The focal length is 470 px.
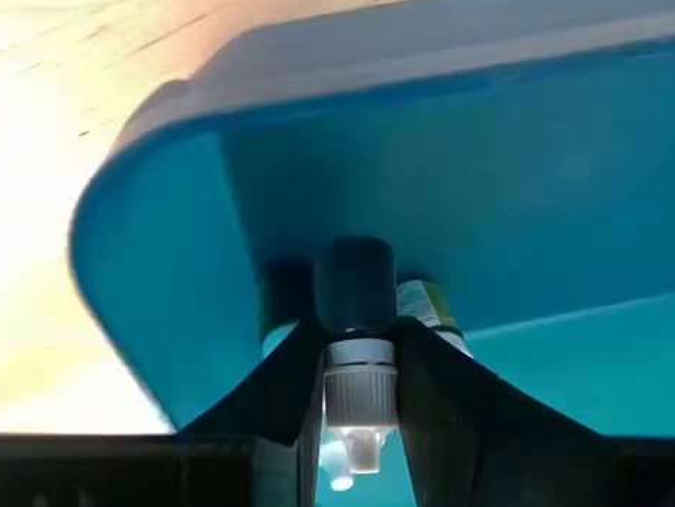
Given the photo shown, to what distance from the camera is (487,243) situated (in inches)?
5.73

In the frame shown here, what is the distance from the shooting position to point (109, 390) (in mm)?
161

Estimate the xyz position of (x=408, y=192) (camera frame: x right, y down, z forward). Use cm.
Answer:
(1.9, -1.6, 12.8)

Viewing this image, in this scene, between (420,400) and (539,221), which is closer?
(420,400)

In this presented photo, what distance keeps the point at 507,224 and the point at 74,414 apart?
0.536 ft

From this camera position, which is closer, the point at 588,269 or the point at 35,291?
the point at 35,291

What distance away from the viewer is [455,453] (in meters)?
0.065

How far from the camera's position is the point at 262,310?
0.438 ft

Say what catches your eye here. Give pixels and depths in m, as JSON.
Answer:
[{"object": "dark-capped bottle", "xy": [354, 284], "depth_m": 0.102}, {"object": "small white-capped vial", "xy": [357, 406], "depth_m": 0.091}]

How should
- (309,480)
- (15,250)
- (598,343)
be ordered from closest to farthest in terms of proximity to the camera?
(309,480) → (15,250) → (598,343)

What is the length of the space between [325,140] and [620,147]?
0.082 m

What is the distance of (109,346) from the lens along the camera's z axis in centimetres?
14.9

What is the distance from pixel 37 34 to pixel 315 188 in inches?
2.70

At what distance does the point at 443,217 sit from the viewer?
0.136m

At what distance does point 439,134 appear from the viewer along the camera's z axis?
11.8 centimetres

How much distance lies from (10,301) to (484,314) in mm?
151

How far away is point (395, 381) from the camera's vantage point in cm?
9.2

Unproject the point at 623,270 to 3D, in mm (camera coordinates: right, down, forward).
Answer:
(97, 6, 164)
